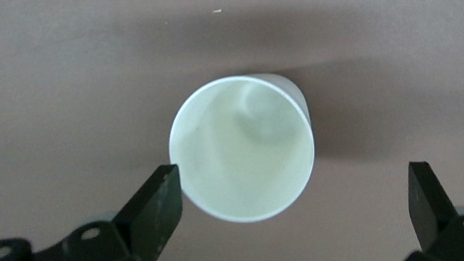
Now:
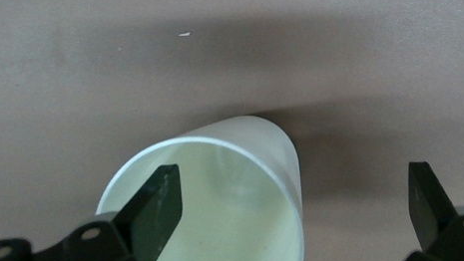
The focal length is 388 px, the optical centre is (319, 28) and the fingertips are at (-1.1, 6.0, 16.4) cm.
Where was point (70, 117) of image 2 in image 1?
[128, 76]
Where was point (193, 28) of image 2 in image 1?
[223, 6]
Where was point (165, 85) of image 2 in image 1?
[202, 51]
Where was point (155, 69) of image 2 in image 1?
[194, 38]
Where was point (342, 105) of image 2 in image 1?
[341, 67]
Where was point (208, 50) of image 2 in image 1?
[235, 25]
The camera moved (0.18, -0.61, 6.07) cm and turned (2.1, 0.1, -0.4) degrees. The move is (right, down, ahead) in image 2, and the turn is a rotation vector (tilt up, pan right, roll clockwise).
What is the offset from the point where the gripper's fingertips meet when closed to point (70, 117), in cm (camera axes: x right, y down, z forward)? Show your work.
Same point in image 1: (128, 76)
Lens distortion: small
Corrected for the turn = (128, 76) rotated by (-2.1, -0.1, 0.4) degrees = (126, 89)
Disparity in x = 126 - 70 = 56 px
Pixels from centre = 126 - 319 = -193 px
Depth = (focal length · move right - pixels from centre · move ahead) / disparity = (388 · 0.18 - (-193) · 6.07) / 56 = (69.84 - (-1171.51)) / 56 = 1241.35 / 56 = 22.2 cm
Right of the camera ≈ -14.5 cm
Down from the camera ≈ 5.1 cm
Offset = (right, down, depth) - fingertips = (-14.5, 5.1, 22.2) - (-1.1, 6.0, 16.4) = (-13.4, -0.9, 5.8) cm
Would closing now pinch that exact spot? no
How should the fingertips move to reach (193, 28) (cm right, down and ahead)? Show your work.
Same point in image 1: (223, 6)
Lens distortion: small
Corrected for the turn = (223, 6) rotated by (-2.1, -0.1, 0.4) degrees = (223, 20)
Disparity in x = 223 - 193 = 30 px
Pixels from centre = 223 - 319 = -96 px
Depth = (focal length · move right - pixels from centre · move ahead) / disparity = (388 · 0.18 - (-96) · 6.07) / 30 = (69.84 - (-582.72)) / 30 = 652.56 / 30 = 21.8 cm
Right of the camera = (x - centre x) · depth / focal length = (193 - 319) · 21.8 / 388 = -7.1 cm
Down from the camera = (y - centre y) · depth / focal length = (28 - 28) · 21.8 / 388 = 0.0 cm
Offset = (right, down, depth) - fingertips = (-7.1, 0.0, 21.8) - (-1.1, 6.0, 16.4) = (-6.0, -6.0, 5.4) cm
Would closing now pinch that exact spot? no
